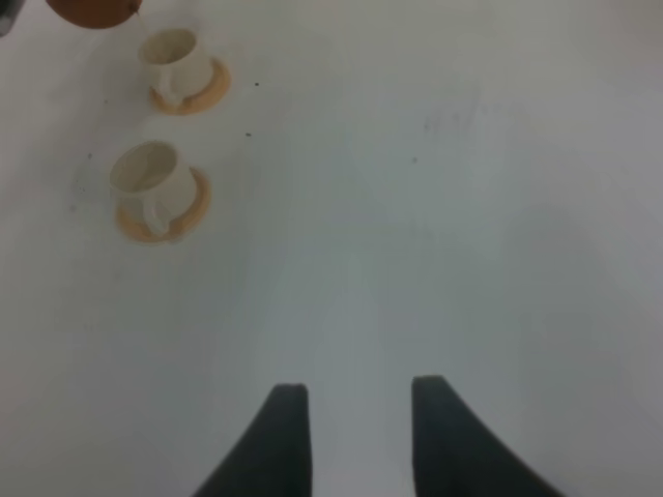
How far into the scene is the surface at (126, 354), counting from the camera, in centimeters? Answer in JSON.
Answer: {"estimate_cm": 36.1}
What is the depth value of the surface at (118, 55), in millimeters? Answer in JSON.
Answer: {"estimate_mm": 545}
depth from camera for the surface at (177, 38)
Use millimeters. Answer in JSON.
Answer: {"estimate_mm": 481}
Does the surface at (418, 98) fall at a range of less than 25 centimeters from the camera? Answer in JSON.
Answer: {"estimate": false}
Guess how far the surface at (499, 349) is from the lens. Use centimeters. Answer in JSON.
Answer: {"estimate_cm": 32.2}
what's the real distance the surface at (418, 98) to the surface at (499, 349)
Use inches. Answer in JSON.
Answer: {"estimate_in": 8.1}
